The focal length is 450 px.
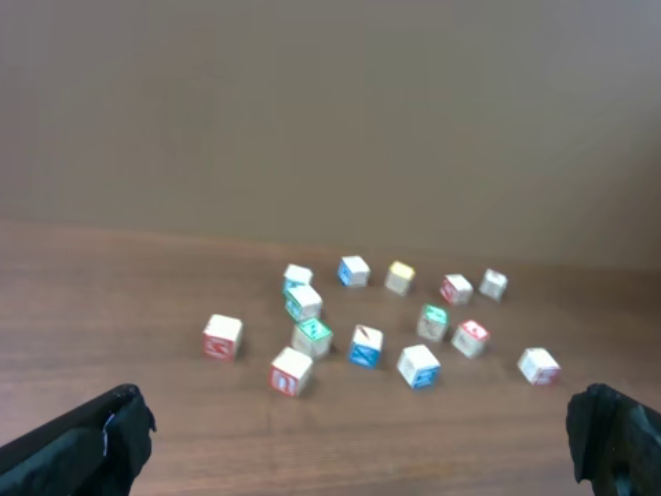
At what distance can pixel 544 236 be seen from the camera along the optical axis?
77.6 centimetres

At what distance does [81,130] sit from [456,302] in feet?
1.75

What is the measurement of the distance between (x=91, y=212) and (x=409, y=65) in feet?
1.51

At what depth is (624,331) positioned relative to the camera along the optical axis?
66.7cm

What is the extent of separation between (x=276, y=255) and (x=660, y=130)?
25.83 inches

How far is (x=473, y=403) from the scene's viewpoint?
48.0cm

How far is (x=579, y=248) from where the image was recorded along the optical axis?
31.87 inches

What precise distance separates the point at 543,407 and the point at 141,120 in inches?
23.00

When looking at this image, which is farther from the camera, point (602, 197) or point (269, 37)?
point (602, 197)

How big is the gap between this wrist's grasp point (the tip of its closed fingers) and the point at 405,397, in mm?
401

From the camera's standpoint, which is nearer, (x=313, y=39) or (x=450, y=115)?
(x=313, y=39)

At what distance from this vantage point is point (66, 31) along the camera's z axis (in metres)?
0.49

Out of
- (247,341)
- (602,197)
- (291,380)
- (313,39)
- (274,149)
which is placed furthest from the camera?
(602,197)

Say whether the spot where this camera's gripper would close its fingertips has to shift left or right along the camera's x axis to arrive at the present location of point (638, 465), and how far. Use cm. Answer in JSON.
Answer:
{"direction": "right", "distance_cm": 4.7}

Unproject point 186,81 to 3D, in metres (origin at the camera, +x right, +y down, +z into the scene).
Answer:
(-0.168, -0.196, 0.540)

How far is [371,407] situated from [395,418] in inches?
1.06

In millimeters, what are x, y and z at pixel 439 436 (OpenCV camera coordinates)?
(109, 187, 434)

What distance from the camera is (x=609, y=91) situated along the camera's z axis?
63.8 cm

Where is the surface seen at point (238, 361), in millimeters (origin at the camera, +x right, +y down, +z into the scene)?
(-93, 117, 469)

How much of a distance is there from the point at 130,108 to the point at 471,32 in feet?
1.42

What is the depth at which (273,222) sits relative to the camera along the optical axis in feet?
2.19

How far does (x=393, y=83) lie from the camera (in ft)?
1.90

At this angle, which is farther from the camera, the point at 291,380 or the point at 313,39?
the point at 313,39

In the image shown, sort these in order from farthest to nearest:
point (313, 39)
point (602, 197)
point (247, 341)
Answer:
point (602, 197)
point (313, 39)
point (247, 341)

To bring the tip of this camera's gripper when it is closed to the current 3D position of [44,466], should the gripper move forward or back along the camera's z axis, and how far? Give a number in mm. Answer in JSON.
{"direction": "back", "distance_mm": 25}

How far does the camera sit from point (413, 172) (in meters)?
0.66

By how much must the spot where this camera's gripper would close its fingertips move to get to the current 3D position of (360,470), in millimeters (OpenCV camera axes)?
(20, 161, 293)
